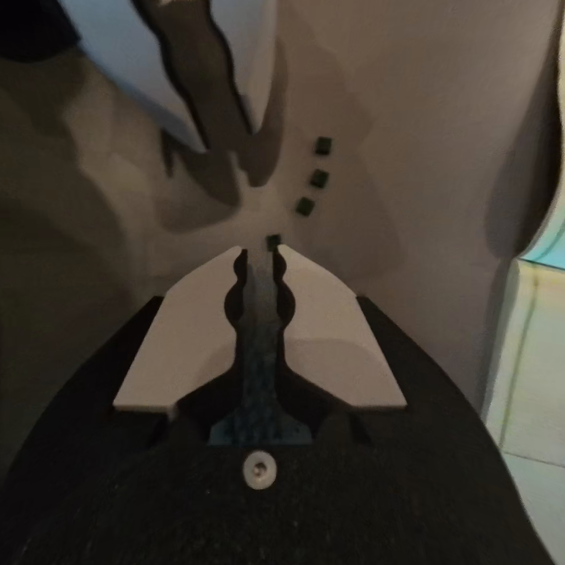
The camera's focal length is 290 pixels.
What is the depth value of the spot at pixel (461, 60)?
Its depth is about 16.9 centimeters.
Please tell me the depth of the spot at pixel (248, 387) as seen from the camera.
15.7 centimeters.
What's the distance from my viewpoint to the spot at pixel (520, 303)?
The depth is 16.2 centimeters.
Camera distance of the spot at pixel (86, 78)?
Its depth is about 15.6 centimeters.
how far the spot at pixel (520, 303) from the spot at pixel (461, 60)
My estimate is 14.1 centimeters.
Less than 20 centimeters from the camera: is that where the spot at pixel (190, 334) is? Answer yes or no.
Yes
